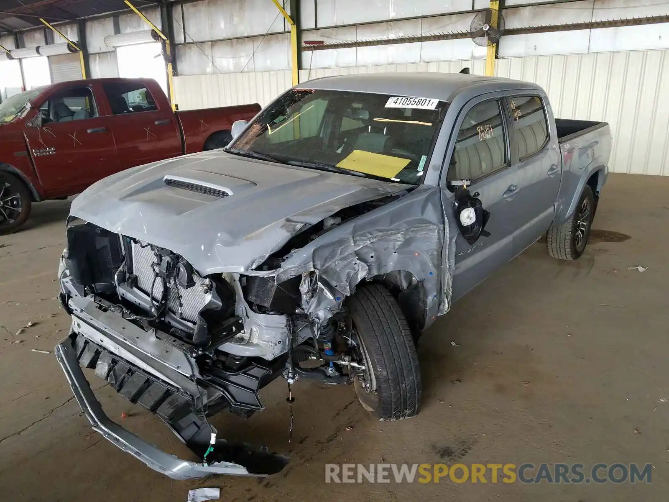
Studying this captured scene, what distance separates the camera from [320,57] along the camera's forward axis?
39.8ft

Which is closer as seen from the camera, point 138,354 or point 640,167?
point 138,354

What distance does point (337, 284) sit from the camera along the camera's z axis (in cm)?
226

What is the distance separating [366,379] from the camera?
2.61m

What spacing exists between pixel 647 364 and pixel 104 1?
56.4ft

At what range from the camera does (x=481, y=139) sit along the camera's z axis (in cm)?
320

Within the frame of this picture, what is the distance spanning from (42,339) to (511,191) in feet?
11.3

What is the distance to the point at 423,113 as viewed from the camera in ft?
10.0

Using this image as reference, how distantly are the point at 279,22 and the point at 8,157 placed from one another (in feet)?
28.0

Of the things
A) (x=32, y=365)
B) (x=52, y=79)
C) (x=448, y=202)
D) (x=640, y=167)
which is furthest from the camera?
(x=52, y=79)

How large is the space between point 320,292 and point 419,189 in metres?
0.89

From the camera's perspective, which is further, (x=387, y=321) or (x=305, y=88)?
(x=305, y=88)

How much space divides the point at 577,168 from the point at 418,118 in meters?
2.15

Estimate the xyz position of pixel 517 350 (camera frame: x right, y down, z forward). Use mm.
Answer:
(1273, 696, 3488)

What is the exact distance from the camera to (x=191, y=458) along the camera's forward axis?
8.29ft

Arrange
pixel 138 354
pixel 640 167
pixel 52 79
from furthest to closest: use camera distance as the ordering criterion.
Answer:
1. pixel 52 79
2. pixel 640 167
3. pixel 138 354

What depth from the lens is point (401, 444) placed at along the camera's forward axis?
258cm

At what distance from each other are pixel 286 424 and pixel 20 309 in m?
2.71

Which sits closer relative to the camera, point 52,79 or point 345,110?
point 345,110

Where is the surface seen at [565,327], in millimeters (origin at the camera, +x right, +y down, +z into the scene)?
(1761, 581, 3805)

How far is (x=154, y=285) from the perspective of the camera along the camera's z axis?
8.24 ft

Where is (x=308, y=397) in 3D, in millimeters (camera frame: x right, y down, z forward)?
(-155, 868, 2963)

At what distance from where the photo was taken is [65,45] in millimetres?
18188
